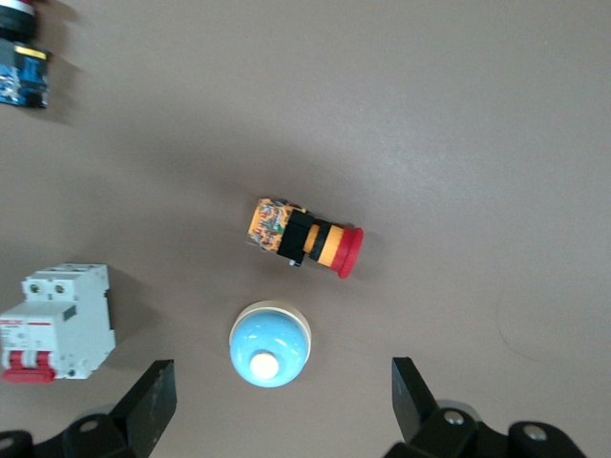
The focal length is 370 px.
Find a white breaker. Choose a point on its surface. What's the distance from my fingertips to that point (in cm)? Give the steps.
Where the fingertips would meet: at (283, 364), depth ≈ 16.4 cm
White breaker: at (58, 336), depth ≈ 23.7 cm
Ahead = object depth − fingertip depth = 23.7 − 16.4 = 7.3 cm
Right of the fingertips ≈ -15.1 cm
Down from the fingertips ≈ 0.9 cm
Total distance = √(ahead² + right² + down²) = √(7.3² + (-15.1)² + 0.9²) = 16.8 cm
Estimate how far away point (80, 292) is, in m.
0.259
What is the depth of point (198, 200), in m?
0.279
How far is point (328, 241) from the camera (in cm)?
25.2
